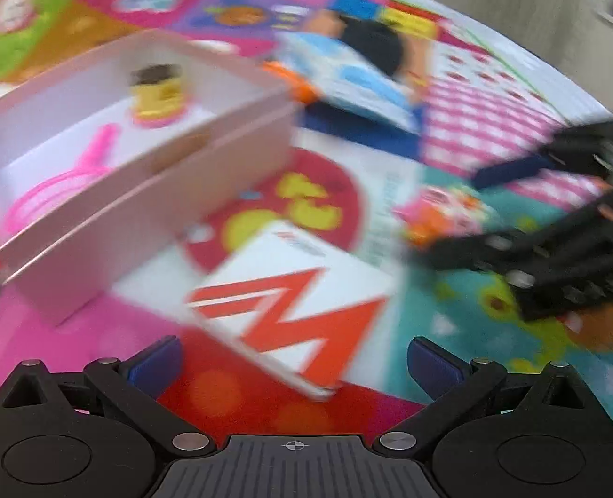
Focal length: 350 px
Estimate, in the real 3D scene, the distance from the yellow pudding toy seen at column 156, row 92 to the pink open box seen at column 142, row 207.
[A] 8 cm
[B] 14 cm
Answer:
[B] 14 cm
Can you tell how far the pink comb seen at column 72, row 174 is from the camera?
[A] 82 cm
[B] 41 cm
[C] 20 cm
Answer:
[C] 20 cm
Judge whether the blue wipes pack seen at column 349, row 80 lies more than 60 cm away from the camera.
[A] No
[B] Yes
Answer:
[A] No
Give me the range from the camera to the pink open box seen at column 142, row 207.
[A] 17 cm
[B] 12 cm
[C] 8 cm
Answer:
[A] 17 cm
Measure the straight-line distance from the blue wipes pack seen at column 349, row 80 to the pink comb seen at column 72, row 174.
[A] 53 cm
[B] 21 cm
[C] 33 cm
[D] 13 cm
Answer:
[B] 21 cm
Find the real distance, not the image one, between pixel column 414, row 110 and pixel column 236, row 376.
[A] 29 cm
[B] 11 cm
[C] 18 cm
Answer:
[A] 29 cm
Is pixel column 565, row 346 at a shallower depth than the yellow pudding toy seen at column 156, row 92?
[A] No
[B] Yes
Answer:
[B] Yes
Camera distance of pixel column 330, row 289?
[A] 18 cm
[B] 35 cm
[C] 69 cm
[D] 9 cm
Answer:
[A] 18 cm
